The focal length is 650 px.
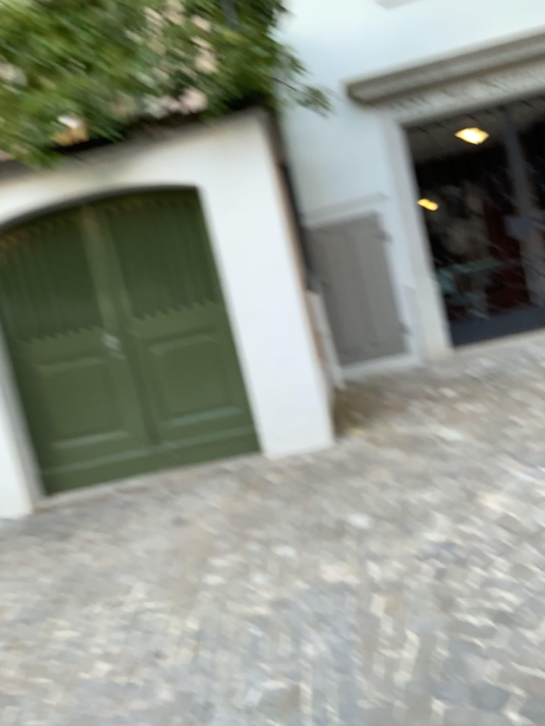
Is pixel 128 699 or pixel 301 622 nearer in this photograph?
pixel 128 699

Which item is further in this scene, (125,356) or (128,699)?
(125,356)

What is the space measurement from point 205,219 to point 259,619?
8.21ft

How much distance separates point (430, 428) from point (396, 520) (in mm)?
1043

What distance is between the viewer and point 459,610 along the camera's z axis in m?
2.14

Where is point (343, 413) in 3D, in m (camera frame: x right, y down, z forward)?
(0.48, 0.34, 4.41)

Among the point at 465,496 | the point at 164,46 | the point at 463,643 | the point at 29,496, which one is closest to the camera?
the point at 463,643

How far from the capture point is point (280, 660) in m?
2.11

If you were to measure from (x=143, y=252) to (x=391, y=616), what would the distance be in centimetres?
288

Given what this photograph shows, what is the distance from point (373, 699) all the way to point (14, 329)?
11.3 feet

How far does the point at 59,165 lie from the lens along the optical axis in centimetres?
397

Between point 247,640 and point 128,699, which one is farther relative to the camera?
point 247,640

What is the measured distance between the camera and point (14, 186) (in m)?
4.00

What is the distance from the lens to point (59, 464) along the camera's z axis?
14.6ft

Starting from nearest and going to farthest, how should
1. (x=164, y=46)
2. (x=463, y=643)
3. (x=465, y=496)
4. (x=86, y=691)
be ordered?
1. (x=463, y=643)
2. (x=86, y=691)
3. (x=465, y=496)
4. (x=164, y=46)

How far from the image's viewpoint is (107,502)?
3934mm

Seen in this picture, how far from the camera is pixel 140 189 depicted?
13.4 ft

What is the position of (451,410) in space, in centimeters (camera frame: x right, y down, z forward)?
(108, 29, 390)

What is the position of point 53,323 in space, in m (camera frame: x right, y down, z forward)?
(-1.48, -0.26, 4.34)

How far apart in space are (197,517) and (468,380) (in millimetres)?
2112

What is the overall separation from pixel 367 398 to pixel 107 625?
8.42 ft

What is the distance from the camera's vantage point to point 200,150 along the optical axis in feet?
12.9

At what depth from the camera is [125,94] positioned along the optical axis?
12.4 feet
